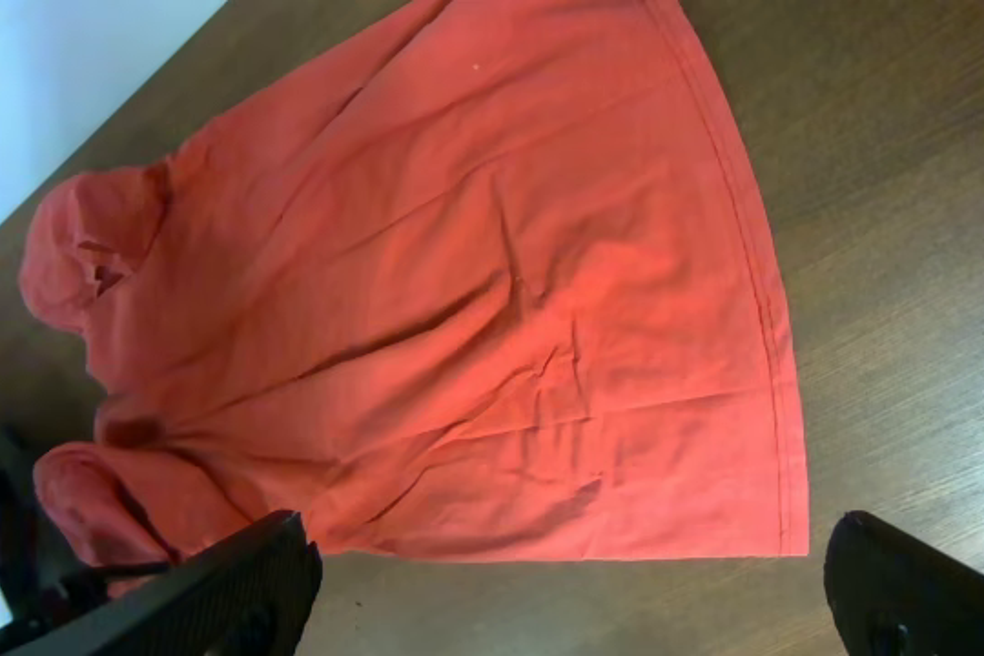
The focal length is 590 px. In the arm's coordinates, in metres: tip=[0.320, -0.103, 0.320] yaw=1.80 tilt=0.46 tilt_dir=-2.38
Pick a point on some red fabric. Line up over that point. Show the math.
Red fabric: at (421, 299)
Spot straight below the gripper: (686, 362)
Gap right in the image: about -0.194 m
Gap up in the image: about 0.042 m
Image right, in the arm's axes = (cos(yaw), sin(yaw)) = (cos(1.80), sin(1.80)) = (-0.227, 0.974)
Image up, in the arm's axes = (-sin(yaw), cos(yaw)) = (-0.974, -0.227)
Move = gap right * image right + gap up * image up = -0.194 * (-0.227, 0.974) + 0.042 * (-0.974, -0.227) = (0.003, -0.198) m
Goal = tip + move = (0.320, -0.103) + (0.003, -0.198) = (0.323, -0.301) m
Distance to move = sqrt(0.003^2 + (-0.198)^2) = 0.198 m
Lined up before moving (within 0.02 m)? 0.198 >= 0.02, so no
